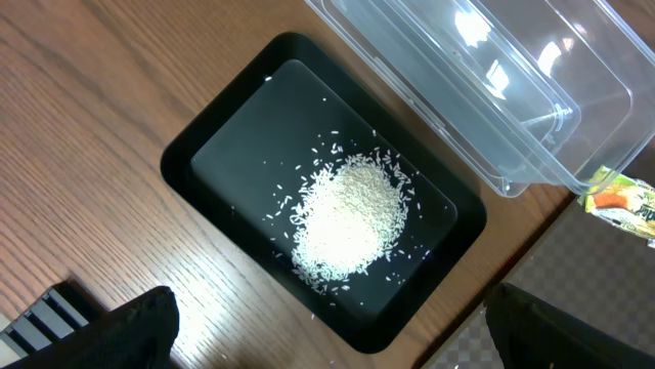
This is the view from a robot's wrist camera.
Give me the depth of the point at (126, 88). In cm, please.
Close to 33.3 centimeters.
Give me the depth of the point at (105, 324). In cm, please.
Close to 6.9 centimeters.
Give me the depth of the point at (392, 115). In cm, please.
Close to 35.8 centimeters.
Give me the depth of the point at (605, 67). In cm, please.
Close to 30.8 centimeters.
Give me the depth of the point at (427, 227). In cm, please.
Close to 35.7 centimeters.
